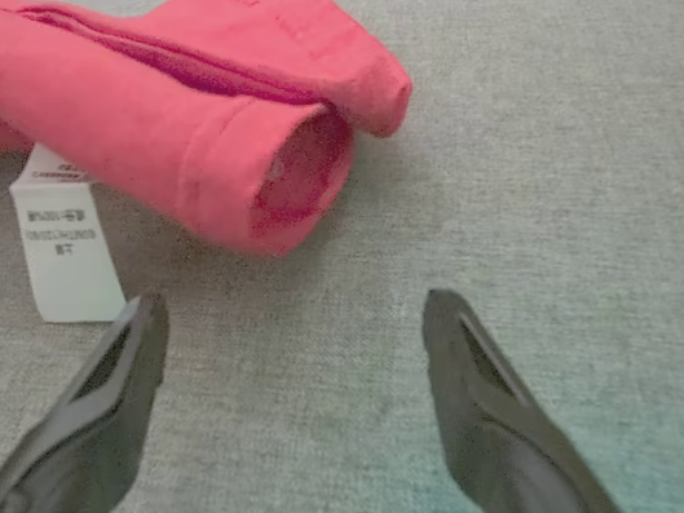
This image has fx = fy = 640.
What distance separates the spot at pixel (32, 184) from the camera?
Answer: 13.9 centimeters
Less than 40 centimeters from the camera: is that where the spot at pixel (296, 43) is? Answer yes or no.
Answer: yes
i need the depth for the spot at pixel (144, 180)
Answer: 13.0 centimeters
